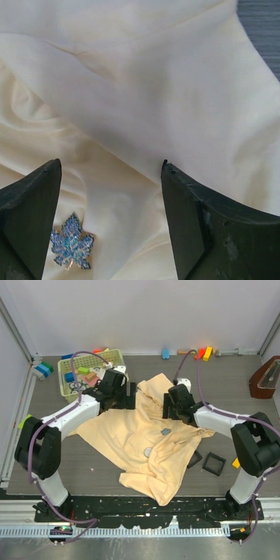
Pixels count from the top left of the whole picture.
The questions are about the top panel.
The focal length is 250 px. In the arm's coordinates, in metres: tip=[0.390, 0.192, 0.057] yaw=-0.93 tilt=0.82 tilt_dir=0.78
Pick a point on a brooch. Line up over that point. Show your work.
Brooch: pixel (72, 249)
Spot straight below the gripper: (118, 159)
Error right in the picture ≈ -0.036 m
Error up in the picture ≈ -0.074 m
Picture right, in the arm's axes = (cos(yaw), sin(yaw)) = (cos(-0.93), sin(-0.93)) = (0.598, -0.802)
Picture up, in the arm's axes = (-sin(yaw), cos(yaw)) = (0.802, 0.598)
Move = error right · picture right + error up · picture up = -0.036 · (0.598, -0.802) + (-0.074) · (0.802, 0.598) = (-0.081, -0.015) m
New position = tip + move = (0.390, 0.192) + (-0.081, -0.015) = (0.309, 0.177) m
Length of the move = √((-0.081)² + (-0.015)²) = 0.082 m
Lined up before the move (within 0.02 m)? 0.082 ≥ 0.02, so no
